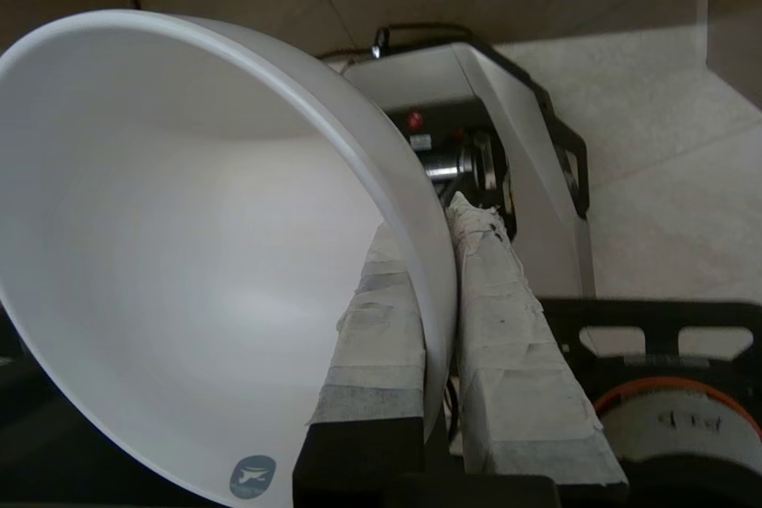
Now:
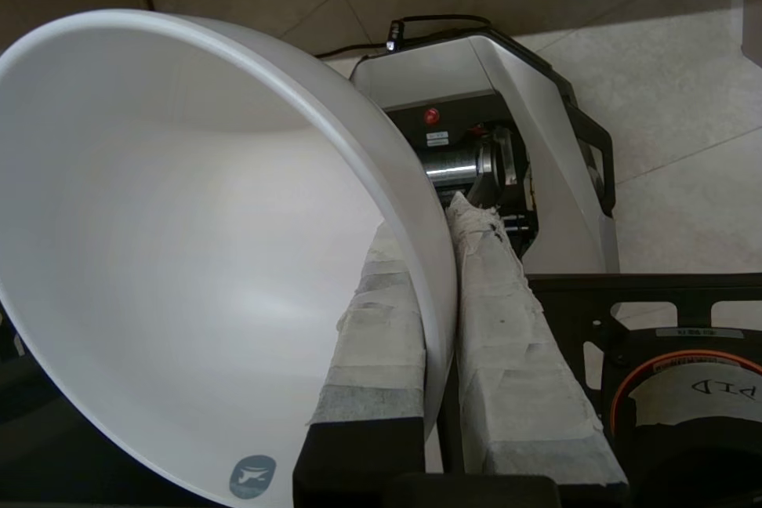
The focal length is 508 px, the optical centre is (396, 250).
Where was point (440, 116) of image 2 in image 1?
[424, 121]
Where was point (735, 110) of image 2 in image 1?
[701, 120]
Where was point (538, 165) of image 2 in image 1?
[517, 169]
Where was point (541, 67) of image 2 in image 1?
[520, 76]
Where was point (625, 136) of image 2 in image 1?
[598, 143]
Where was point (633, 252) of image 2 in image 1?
[606, 254]
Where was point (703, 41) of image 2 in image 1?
[671, 55]
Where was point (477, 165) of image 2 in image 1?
[458, 169]
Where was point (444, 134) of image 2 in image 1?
[427, 138]
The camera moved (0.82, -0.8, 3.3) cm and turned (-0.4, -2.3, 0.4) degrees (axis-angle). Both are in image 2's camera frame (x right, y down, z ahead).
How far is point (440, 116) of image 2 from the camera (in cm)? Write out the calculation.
Match in image 1: (424, 121)
Lens distortion: small
Corrected for the turn = (424, 121) rotated by (0.4, 2.3, -0.4) degrees = (444, 117)
Shift in x = 444 - 440 = 4 px, too small to triangulate
Depth ≈ 95.1 cm
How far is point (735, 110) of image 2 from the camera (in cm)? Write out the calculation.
Match in image 1: (701, 120)
Lens distortion: small
Corrected for the turn = (701, 120) rotated by (0.4, 2.3, -0.4) degrees = (729, 111)
Shift in x = 729 - 735 = -6 px, too small to triangulate
Depth ≈ 98.9 cm
